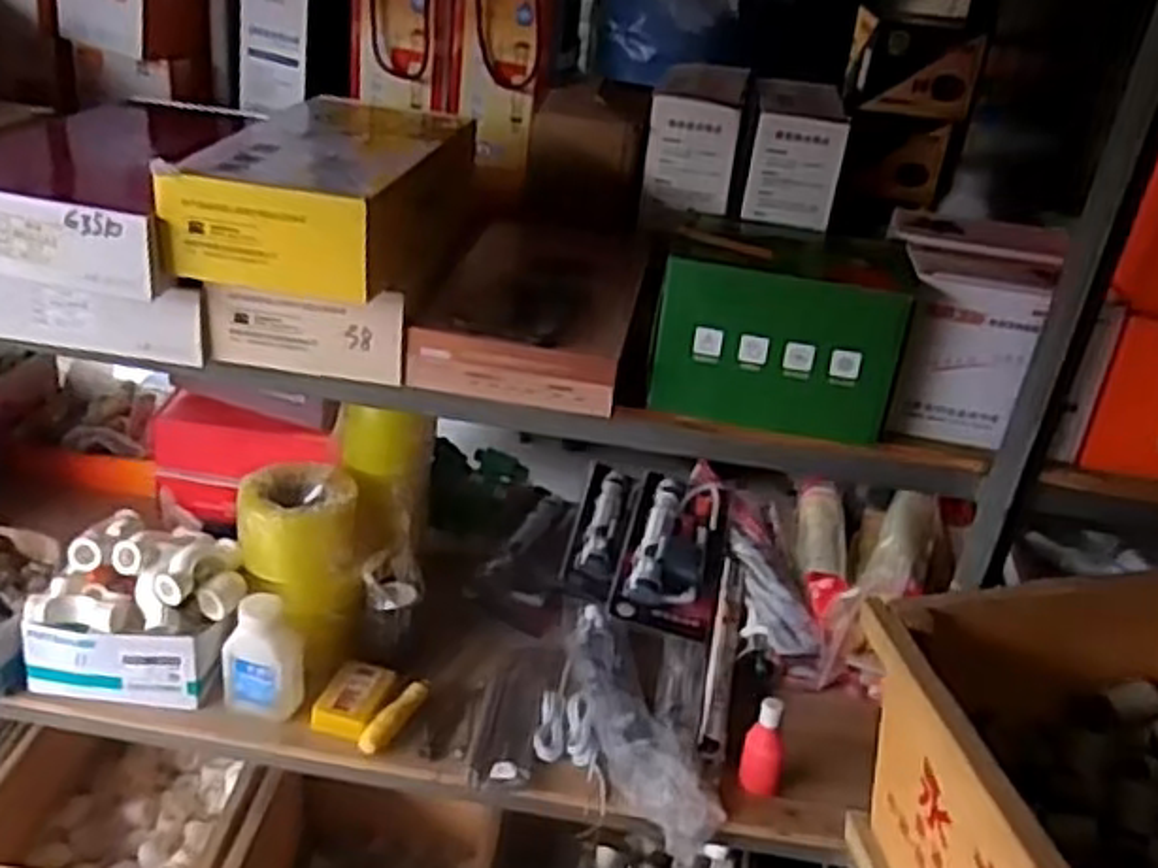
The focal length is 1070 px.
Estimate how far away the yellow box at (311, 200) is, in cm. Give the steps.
Opposite edges: (150, 171), (468, 212)
Real size ~ 29.0 cm
Size in pixels = sqrt((468 - 150)**2 + (212 - 171)**2) = 321 px
Distance = focal length * real size / size in pixels = 1070 * 29.0 / 321 = 96.7 cm
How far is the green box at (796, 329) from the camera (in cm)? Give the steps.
Opposite edges: (657, 308), (904, 347)
Real size ~ 21.7 cm
Size in pixels = sqrt((904 - 657)**2 + (347 - 308)**2) = 250 px
Distance = focal length * real size / size in pixels = 1070 * 21.7 / 250 = 92.9 cm
